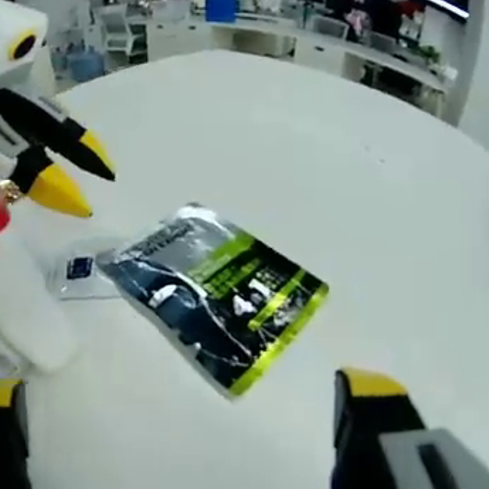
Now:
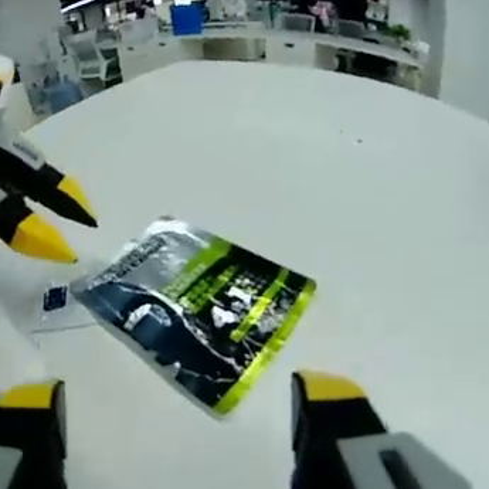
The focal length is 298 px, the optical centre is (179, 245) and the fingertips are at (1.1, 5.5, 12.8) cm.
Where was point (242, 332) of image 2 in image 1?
[258, 322]
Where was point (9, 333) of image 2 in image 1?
[42, 299]
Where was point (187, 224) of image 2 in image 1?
[215, 214]
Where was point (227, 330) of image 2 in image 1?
[245, 319]
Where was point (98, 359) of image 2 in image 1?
[121, 331]
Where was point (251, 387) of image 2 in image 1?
[263, 374]
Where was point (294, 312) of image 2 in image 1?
[306, 310]
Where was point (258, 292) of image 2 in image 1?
[276, 288]
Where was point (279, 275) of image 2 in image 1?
[296, 275]
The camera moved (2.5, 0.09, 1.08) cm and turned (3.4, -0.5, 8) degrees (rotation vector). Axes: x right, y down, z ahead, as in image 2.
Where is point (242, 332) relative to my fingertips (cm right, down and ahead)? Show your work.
In image 1: (258, 322)
Lens distortion: too large to triangulate
Depth by eye ≈ 18.6 cm
Right of the camera ≈ 4.1 cm
Down from the camera ≈ 5.7 cm
From the fingertips = (right, down, depth) - fingertips = (4.1, 5.7, 18.6) - (1.1, 5.5, 12.8) = (3.0, 0.2, 5.8) cm
If I closed now, would that point be between the fingertips? no
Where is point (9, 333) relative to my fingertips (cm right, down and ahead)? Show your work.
In image 1: (42, 299)
Lens distortion: too large to triangulate
Depth by eye ≈ 13.6 cm
Right of the camera ≈ -9.1 cm
Down from the camera ≈ 4.7 cm
From the fingertips = (right, down, depth) - fingertips = (-9.1, 4.7, 13.6) - (1.1, 5.5, 12.8) = (-10.2, -0.8, 0.8) cm
If I closed now, would that point be between the fingertips? no
